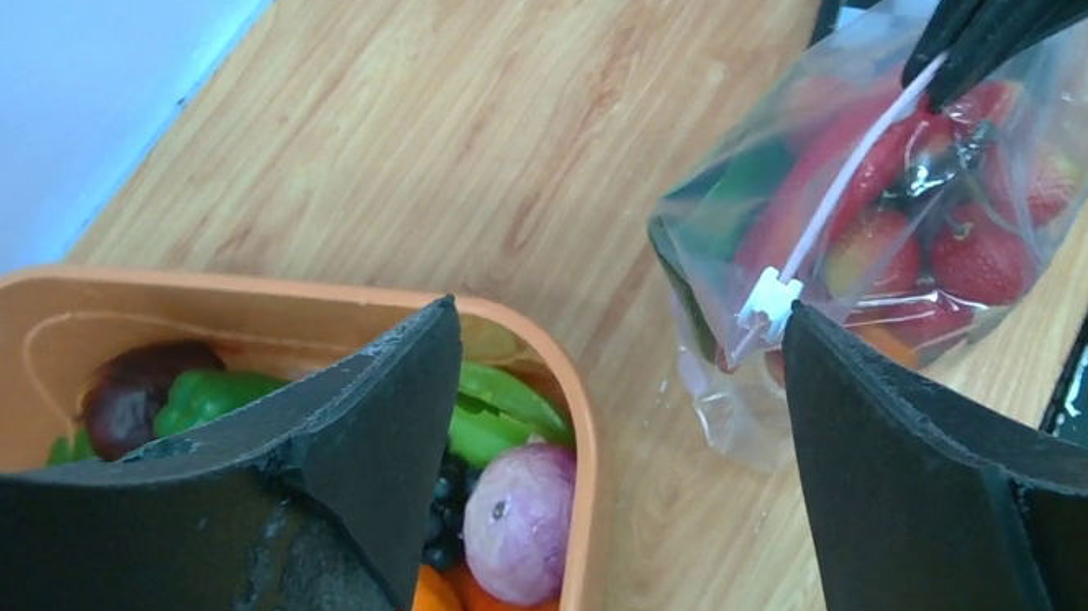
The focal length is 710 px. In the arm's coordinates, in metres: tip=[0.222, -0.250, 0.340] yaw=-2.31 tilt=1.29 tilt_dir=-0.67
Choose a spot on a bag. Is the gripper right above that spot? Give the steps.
Bag: at (869, 208)
Where the gripper would land: (728, 453)
Error right in the image ≈ 0.061 m
Error up in the image ≈ 0.044 m
Image right, in the arm's axes = (cos(yaw), sin(yaw)) = (cos(-2.31), sin(-2.31)) = (-0.674, -0.739)
Image up, in the arm's axes = (-sin(yaw), cos(yaw)) = (0.739, -0.674)
Move = error right × image right + error up × image up = 0.061 × (-0.674, -0.739) + 0.044 × (0.739, -0.674) = (-0.009, -0.075) m
Target = tip + move = (0.222, -0.250) + (-0.009, -0.075) = (0.213, -0.325) m
Distance to move = √((-0.009)² + (-0.075)²) = 0.076 m
Lined up (within 0.02 m)? 0.076 ≥ 0.02, so no
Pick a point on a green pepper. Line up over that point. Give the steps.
Green pepper: at (208, 392)
Where the gripper would land: (728, 453)
Error right in the image ≈ -0.289 m
Error up in the image ≈ 0.025 m
Image right, in the arm's axes = (cos(yaw), sin(yaw)) = (cos(-2.31), sin(-2.31)) = (-0.674, -0.739)
Image up, in the arm's axes = (-sin(yaw), cos(yaw)) = (0.739, -0.674)
Move = error right × image right + error up × image up = -0.289 × (-0.674, -0.739) + 0.025 × (0.739, -0.674) = (0.213, 0.197) m
Target = tip + move = (0.222, -0.250) + (0.213, 0.197) = (0.435, -0.053) m
Distance to move = √(0.213² + 0.197²) = 0.290 m
Lined up already (within 0.02 m)? 0.290 ≥ 0.02, so no
